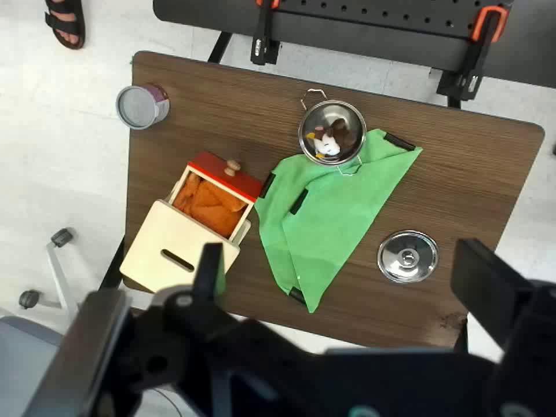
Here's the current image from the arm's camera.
Please determine how far apart the metal pot at (332, 132) and the point at (325, 60) are. No need to be exact.
0.74 metres.
Answer this for the image: the point at (321, 36) closer to the camera than the green cloth at (326, 215)? (yes/no)
Yes.
Give a pixel on the box, and its distance along the optical axis in meters.
(161, 240), 0.66 metres
Locate a metal lid with one point.
(408, 256)
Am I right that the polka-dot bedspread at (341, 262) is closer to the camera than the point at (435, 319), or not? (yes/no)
I can't find the polka-dot bedspread in this picture.
